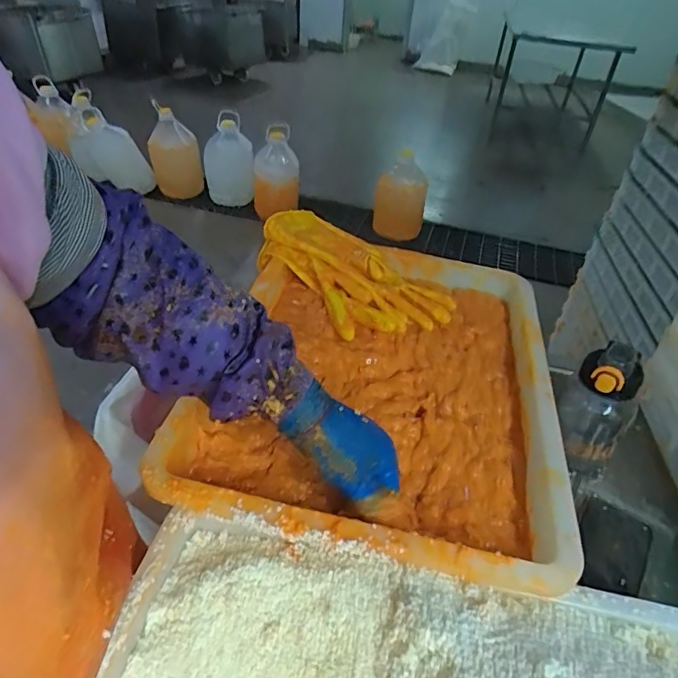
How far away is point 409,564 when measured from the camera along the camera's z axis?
15.94 inches

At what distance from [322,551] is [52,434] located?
0.24 m

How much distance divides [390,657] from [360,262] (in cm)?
59.2

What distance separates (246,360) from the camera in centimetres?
40.0

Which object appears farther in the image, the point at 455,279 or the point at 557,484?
the point at 455,279

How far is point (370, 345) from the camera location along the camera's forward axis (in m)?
0.69

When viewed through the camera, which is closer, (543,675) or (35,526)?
(35,526)

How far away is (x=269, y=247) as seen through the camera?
34.94 inches

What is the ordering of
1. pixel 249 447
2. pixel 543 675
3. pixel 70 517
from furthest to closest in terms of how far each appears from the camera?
pixel 249 447 → pixel 543 675 → pixel 70 517

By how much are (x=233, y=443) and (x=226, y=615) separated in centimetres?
18.2

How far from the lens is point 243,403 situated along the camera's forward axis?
421 mm

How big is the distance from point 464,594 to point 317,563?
0.12 meters

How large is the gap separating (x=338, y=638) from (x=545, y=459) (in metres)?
0.28

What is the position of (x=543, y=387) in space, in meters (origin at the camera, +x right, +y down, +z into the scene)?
(0.265, 0.063, 0.644)

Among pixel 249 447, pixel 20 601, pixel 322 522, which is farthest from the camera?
pixel 249 447

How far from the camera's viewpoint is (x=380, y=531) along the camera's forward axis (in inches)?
16.34

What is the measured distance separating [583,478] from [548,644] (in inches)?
15.32

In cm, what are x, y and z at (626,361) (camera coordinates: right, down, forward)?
(36.7, 2.8, 63.2)

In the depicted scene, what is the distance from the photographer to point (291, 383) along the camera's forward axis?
0.42 meters

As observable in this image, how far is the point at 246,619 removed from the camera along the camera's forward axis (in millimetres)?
391

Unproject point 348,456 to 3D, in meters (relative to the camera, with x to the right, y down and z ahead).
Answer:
(0.008, 0.099, 0.418)

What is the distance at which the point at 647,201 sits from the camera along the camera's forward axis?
161.1 centimetres

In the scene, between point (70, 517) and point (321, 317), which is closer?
point (70, 517)
